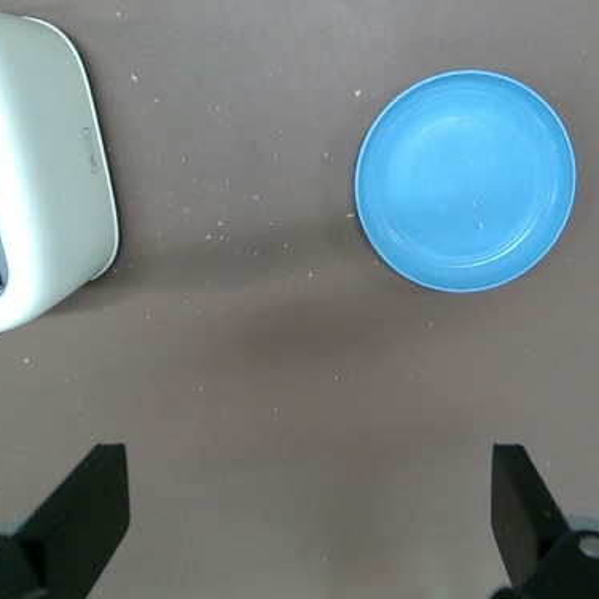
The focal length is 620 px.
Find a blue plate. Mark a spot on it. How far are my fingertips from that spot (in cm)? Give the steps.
Where the fingertips would meet: pixel (312, 456), depth ≈ 16.4 cm
Blue plate: pixel (467, 161), depth ≈ 56.2 cm
Ahead = object depth − fingertip depth = 56.2 − 16.4 = 39.8 cm
Right of the fingertips ≈ 11.6 cm
Down from the fingertips ≈ -11.8 cm
Total distance = √(ahead² + right² + down²) = √(39.8² + 11.6² + (-11.8)²) = 43.1 cm
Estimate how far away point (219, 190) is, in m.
0.563
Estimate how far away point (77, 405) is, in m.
0.597
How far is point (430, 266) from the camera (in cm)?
57.4
